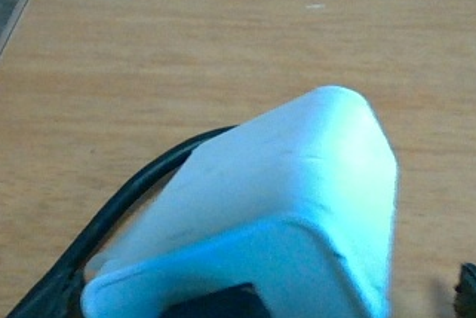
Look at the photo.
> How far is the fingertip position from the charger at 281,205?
29 millimetres
